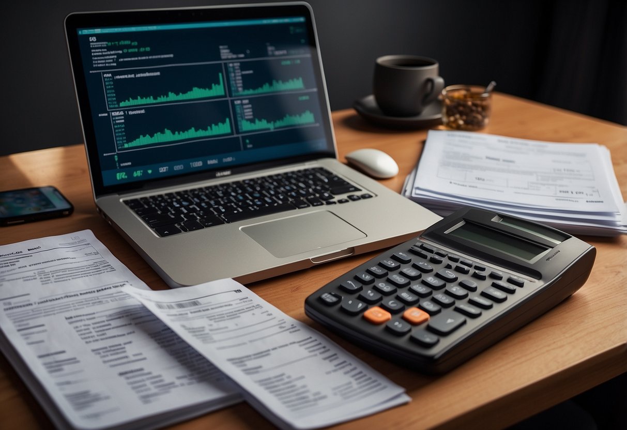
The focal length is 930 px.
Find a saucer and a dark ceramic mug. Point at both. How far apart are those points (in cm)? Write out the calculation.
Saucer: at (399, 121), depth ≈ 124.3 cm
Dark ceramic mug: at (406, 84), depth ≈ 123.0 cm
Offset in the image plane ≈ 4.9 cm
Depth offset = 124.3 - 123.0 = 1.3 cm
Total distance = √(offset in the image plane² + depth offset²) = √(4.9² + 1.3²) = 5.1 cm
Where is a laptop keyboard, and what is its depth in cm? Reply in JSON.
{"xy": [243, 199], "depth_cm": 95.6}
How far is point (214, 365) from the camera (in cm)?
72.5
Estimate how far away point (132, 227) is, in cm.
89.4
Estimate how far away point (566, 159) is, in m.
1.10
